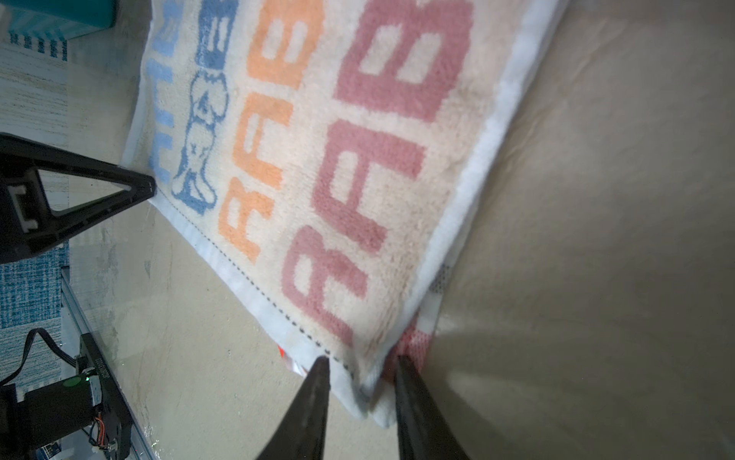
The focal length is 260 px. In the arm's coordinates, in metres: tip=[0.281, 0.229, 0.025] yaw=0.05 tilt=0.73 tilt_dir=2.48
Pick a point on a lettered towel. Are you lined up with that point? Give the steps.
Lettered towel: at (322, 117)
Where the gripper would land if it went straight down: (365, 370)
Offset right in the picture ≈ -0.016 m
Offset up in the picture ≈ 0.090 m
Picture right, in the arm's axes = (cos(yaw), sin(yaw)) = (cos(0.05), sin(0.05)) = (0.999, 0.050)
Picture up, in the arm's axes = (-sin(yaw), cos(yaw)) = (-0.050, 0.999)
Move = offset right × picture right + offset up × picture up = -0.016 × (0.999, 0.050) + 0.090 × (-0.050, 0.999) = (-0.020, 0.089) m
New position = tip + move = (0.281, 0.229) + (-0.020, 0.089) = (0.261, 0.318) m
Length of the move = √((-0.020)² + 0.089²) = 0.091 m
Lined up (within 0.02 m)? 0.091 ≥ 0.02, so no
